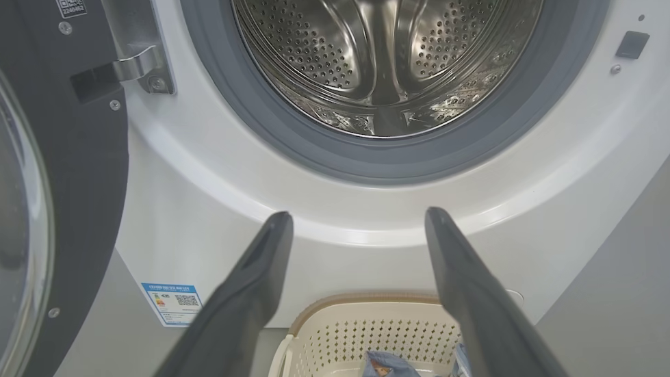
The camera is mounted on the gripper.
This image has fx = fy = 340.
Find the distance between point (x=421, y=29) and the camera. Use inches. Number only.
21
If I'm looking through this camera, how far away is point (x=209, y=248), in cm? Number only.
39
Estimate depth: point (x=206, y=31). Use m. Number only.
0.25
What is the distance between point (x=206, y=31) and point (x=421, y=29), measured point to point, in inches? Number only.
16
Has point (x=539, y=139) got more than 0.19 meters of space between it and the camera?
yep
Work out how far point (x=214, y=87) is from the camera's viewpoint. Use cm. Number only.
28
